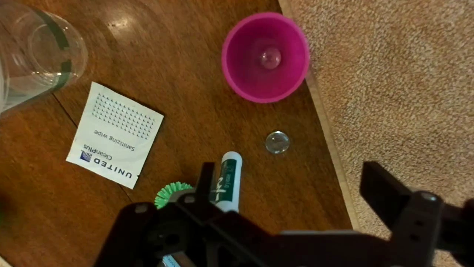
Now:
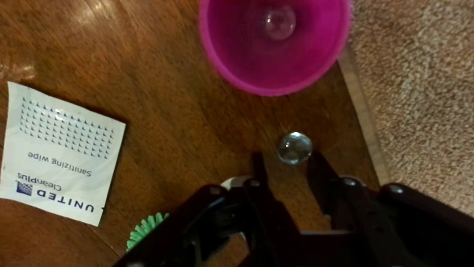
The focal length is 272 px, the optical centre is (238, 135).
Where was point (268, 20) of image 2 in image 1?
[263, 56]
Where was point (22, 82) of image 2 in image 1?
[100, 82]
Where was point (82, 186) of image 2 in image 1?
[126, 158]
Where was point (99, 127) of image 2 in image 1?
[145, 116]
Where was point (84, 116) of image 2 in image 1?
[137, 108]
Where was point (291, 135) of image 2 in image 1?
[275, 133]
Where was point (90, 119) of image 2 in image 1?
[140, 111]
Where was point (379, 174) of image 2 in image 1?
[335, 166]
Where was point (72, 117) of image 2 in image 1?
[128, 108]
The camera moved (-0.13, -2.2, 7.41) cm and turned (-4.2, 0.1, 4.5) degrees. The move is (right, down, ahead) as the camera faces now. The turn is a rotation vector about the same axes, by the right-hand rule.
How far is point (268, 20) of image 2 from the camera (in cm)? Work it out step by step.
Same point in image 1: (263, 56)
Lens distortion: small
Without the rotation = (263, 56) rotated by (4.2, -0.1, -4.5) degrees = (256, 32)
Disparity in x = 256 - 268 = -12 px
Pixels from centre = 256 - 238 = 18 px
Depth = (focal length * move right - pixels from centre * move ahead) / disparity = (272 * (-0.13) - 18 * 7.41) / (-12) = (-35.36 - 133.38) / (-12) = -168.74 / (-12) = 14.1 cm
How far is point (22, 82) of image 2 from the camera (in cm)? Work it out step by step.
Same point in image 1: (100, 82)
Lens distortion: small
Without the rotation = (100, 82) rotated by (4.2, -0.1, -4.5) degrees = (93, 72)
Disparity in x = 93 - 22 = 71 px
Pixels from centre = 93 - 238 = -145 px
Depth = (focal length * move right - pixels from centre * move ahead) / disparity = (272 * (-0.13) - (-145) * 7.41) / 71 = (-35.36 - (-1074.45)) / 71 = 1039.09 / 71 = 14.6 cm
